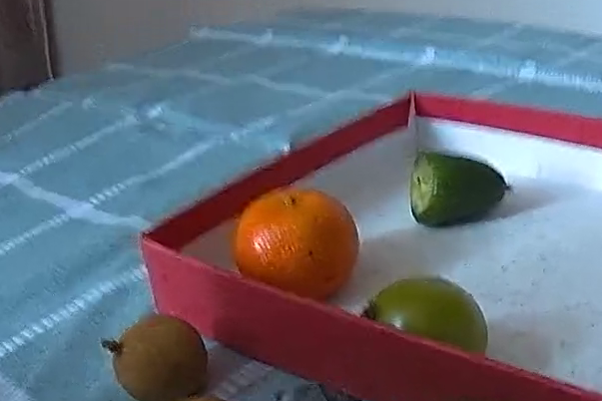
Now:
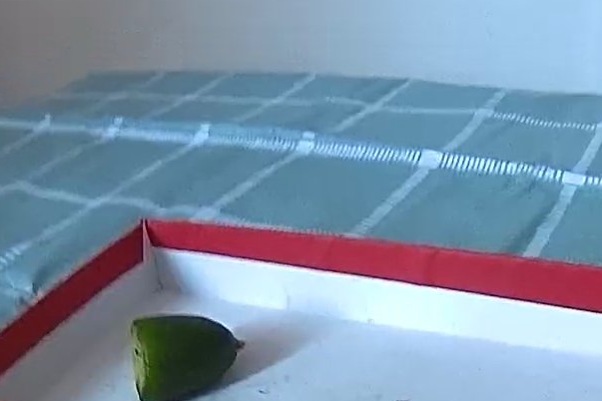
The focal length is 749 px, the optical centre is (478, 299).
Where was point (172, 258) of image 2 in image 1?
[435, 127]
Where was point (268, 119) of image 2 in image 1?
[489, 50]
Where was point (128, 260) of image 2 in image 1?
[394, 123]
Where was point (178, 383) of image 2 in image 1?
[456, 207]
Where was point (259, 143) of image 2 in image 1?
[483, 67]
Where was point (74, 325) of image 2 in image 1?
[350, 163]
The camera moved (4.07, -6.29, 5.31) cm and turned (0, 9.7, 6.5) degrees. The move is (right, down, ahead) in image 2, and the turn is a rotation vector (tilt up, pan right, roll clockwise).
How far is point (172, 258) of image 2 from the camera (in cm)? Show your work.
Same point in image 1: (435, 127)
Lens distortion: too large to triangulate
Depth by eye: about 31.0 cm
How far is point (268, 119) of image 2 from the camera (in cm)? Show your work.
Same point in image 1: (489, 50)
Lens distortion: too large to triangulate
Depth by eye: about 53.0 cm
